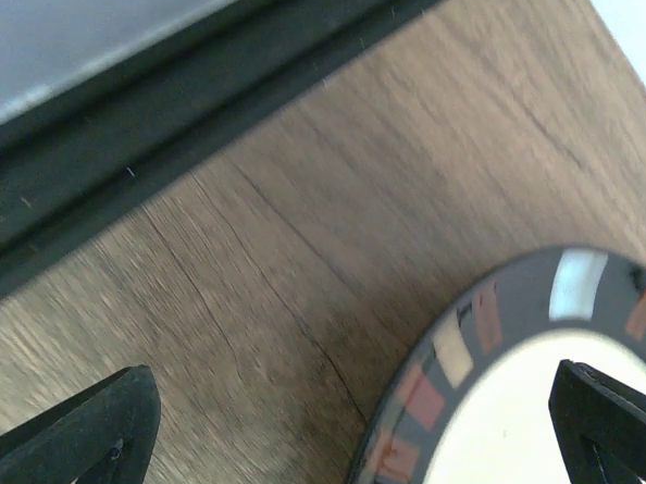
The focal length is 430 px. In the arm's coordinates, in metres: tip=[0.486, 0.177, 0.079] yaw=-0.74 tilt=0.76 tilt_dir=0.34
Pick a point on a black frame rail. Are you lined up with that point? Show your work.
Black frame rail: pixel (163, 69)
Going straight down, the gripper lands at: (284, 368)
Offset right in the picture ≈ -0.048 m
Offset up in the picture ≈ 0.107 m
Picture right, in the arm's axes = (cos(yaw), sin(yaw)) = (cos(-0.74), sin(-0.74)) = (0.738, -0.674)
Picture up, in the arm's axes = (-sin(yaw), cos(yaw)) = (0.674, 0.738)
Move = offset right · picture right + offset up · picture up = -0.048 · (0.738, -0.674) + 0.107 · (0.674, 0.738) = (0.037, 0.111) m
Goal = tip + move = (0.486, 0.177) + (0.037, 0.111) = (0.523, 0.288) m
Length of the move = √(0.037² + 0.111²) = 0.117 m
Lined up (within 0.02 m)? 0.117 ≥ 0.02, so no
